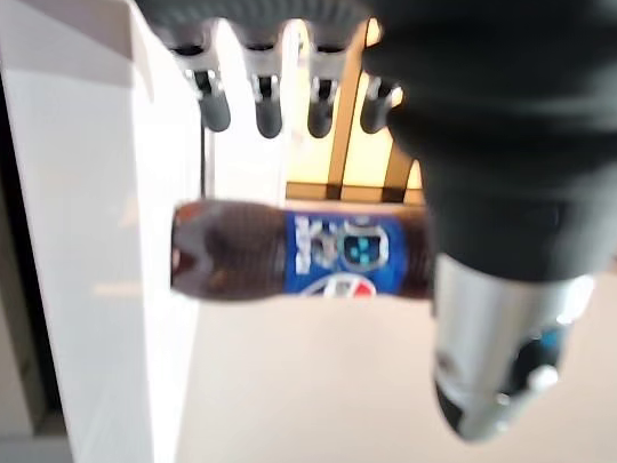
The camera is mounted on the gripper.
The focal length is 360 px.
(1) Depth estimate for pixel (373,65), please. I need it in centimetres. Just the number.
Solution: 6.8
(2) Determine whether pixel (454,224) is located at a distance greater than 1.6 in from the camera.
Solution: yes
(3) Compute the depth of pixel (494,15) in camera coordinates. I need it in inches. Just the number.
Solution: 1.9
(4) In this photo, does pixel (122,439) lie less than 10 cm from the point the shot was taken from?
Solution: no
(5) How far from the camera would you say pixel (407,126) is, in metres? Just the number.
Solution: 0.068
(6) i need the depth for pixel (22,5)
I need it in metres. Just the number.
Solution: 0.118
